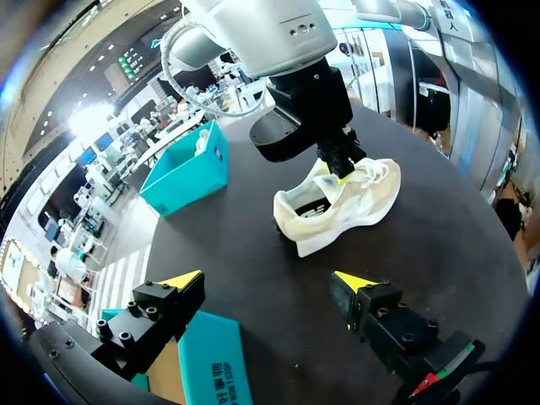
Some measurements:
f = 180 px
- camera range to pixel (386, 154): 39.7 centimetres
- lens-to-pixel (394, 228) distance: 27.6 centimetres
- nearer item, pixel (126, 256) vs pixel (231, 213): Pixel (231, 213)
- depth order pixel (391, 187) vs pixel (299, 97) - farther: Pixel (391, 187)
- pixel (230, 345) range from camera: 21.5 centimetres
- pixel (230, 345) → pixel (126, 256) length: 280.1 centimetres
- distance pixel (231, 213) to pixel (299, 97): 37.5 centimetres
